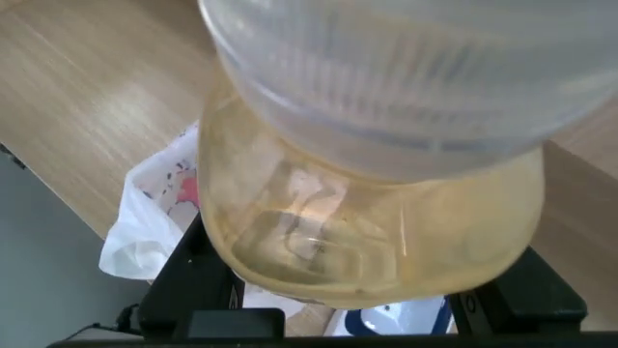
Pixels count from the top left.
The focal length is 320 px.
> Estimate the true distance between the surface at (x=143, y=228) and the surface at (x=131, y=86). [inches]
9.6 inches.
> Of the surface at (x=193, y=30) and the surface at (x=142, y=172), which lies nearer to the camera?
The surface at (x=142, y=172).
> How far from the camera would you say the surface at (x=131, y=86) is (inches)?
16.3 inches.
